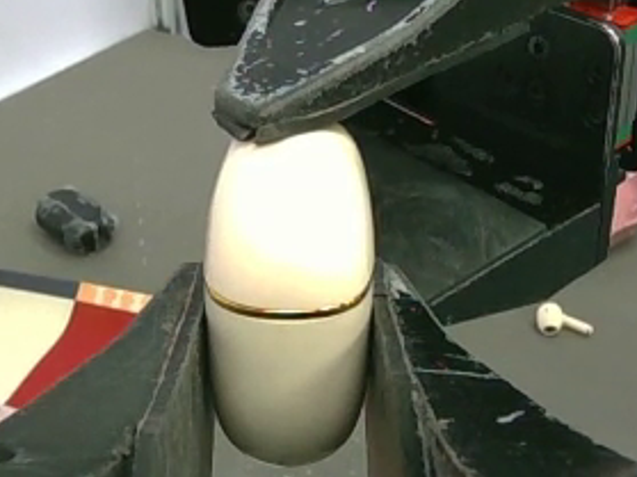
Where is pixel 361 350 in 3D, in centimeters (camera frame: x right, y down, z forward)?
(0.6, 1.5, 12.0)

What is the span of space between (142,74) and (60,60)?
0.105m

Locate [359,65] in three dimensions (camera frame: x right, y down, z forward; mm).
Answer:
(6, -26, 131)

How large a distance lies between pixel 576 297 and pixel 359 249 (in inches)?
18.56

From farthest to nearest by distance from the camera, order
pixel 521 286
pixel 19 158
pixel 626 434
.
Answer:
pixel 19 158 → pixel 626 434 → pixel 521 286

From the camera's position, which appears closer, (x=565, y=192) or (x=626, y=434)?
(x=565, y=192)

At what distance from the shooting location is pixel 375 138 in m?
0.209

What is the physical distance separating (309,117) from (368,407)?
4.1 cm

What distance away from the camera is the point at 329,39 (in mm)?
137

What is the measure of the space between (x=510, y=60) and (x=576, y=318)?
38.1 cm

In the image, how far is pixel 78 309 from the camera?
0.534m

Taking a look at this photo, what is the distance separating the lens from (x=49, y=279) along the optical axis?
21.86 inches

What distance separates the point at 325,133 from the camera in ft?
0.426

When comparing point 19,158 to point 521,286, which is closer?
point 521,286

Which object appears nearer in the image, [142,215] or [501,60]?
[501,60]

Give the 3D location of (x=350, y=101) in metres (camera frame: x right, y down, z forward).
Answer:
(0.005, -0.020, 0.132)

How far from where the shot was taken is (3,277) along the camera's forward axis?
56.3 centimetres

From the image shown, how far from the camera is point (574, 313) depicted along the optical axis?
1.797ft

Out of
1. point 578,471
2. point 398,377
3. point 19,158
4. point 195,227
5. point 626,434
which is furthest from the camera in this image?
point 19,158

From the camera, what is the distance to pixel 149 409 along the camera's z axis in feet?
0.290

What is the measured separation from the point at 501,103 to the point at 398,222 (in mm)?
38

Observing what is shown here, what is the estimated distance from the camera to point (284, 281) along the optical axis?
4.34 inches

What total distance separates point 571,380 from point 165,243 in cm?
27.9
